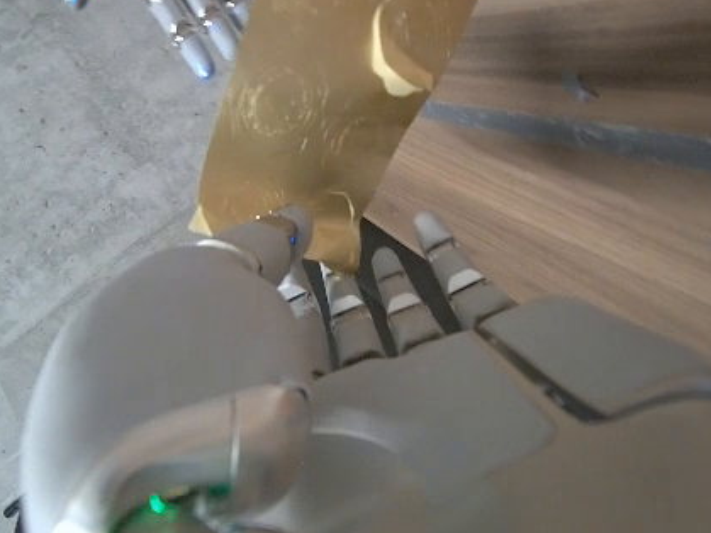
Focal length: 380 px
Q1. Of the two, the spot at x=655, y=106 and the spot at x=457, y=180, which one is farther back?
Options: the spot at x=655, y=106 | the spot at x=457, y=180
A1. the spot at x=457, y=180

Q2. At what distance from the camera does the spot at x=111, y=28 appear?
Options: 36.8 inches | 14.7 inches | 58.1 inches | 23.3 inches
A2. 23.3 inches

Q3. I want to know how far the spot at x=151, y=44 is from the camera.
Options: 11.7 inches | 24.8 inches | 112.5 inches | 52.9 inches
A3. 24.8 inches

Q4. Which is closer to where the photo was taken from, the spot at x=462, y=51 or the spot at x=41, y=89?
Options: the spot at x=41, y=89 | the spot at x=462, y=51
A4. the spot at x=462, y=51

